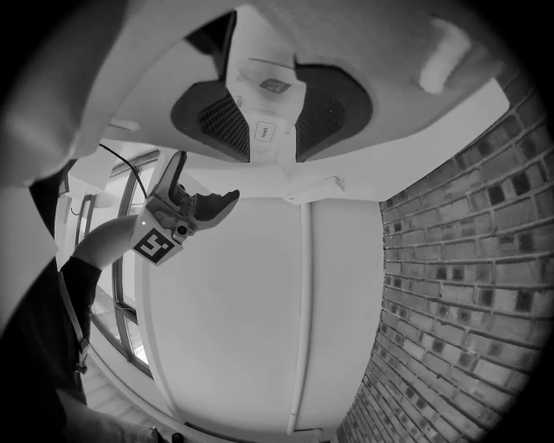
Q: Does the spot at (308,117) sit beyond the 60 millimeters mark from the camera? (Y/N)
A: Y
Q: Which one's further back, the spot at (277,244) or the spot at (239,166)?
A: the spot at (277,244)
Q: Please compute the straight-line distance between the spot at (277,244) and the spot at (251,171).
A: 319 millimeters
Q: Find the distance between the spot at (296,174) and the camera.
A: 396 millimeters
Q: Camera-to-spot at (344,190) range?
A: 474 millimeters
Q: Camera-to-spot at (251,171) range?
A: 393 millimeters
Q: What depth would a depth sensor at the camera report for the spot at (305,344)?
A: 451 millimeters
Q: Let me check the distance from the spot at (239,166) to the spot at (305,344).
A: 750 millimeters
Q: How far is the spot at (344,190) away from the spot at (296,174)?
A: 225 millimeters
